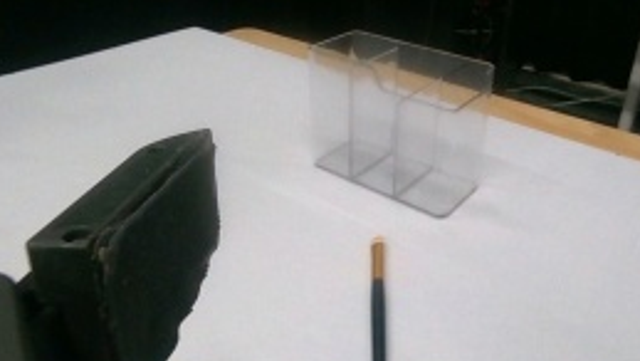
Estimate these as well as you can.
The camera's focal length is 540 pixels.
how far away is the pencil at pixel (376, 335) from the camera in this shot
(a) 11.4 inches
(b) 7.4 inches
(a)
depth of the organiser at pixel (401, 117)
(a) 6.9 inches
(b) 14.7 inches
(b)
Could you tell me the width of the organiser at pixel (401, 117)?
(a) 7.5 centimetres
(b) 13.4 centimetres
(b)
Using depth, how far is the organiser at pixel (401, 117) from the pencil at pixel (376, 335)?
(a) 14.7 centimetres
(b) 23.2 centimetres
(a)
